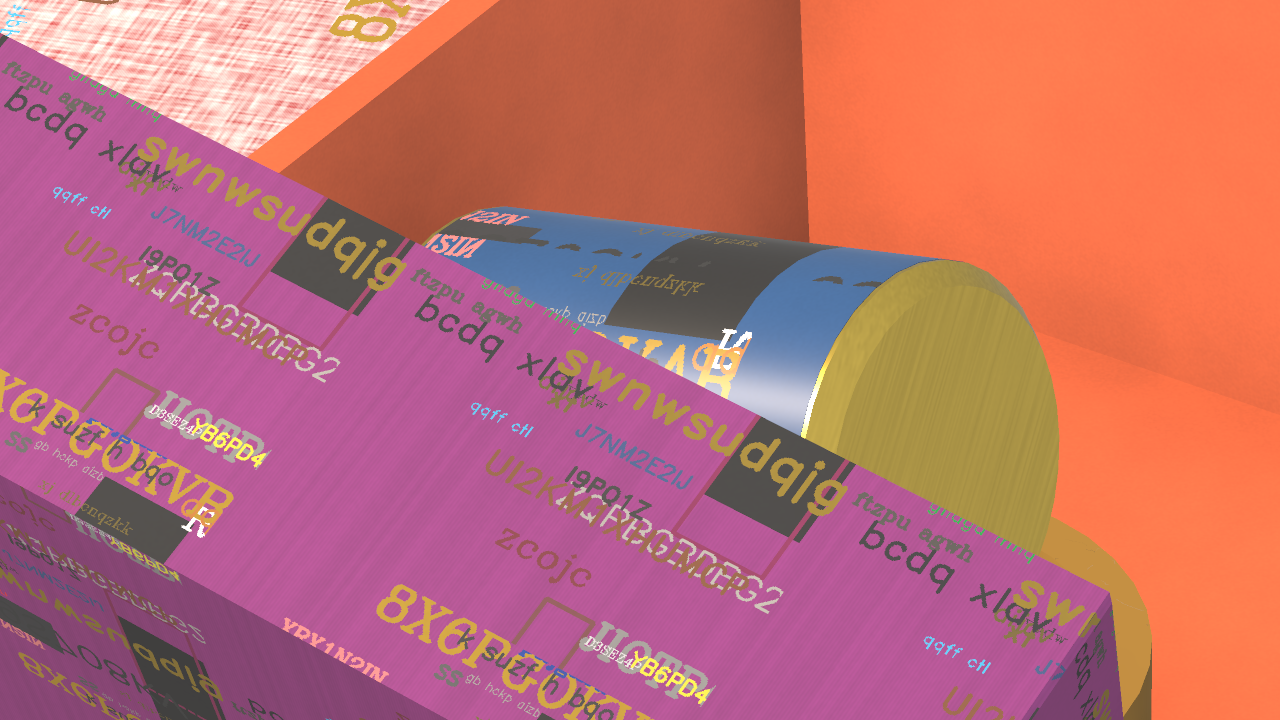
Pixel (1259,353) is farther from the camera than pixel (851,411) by 17.2 centimetres.
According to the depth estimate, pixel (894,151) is 107.4 centimetres from the camera.
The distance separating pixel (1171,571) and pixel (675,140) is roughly 13.3 centimetres.
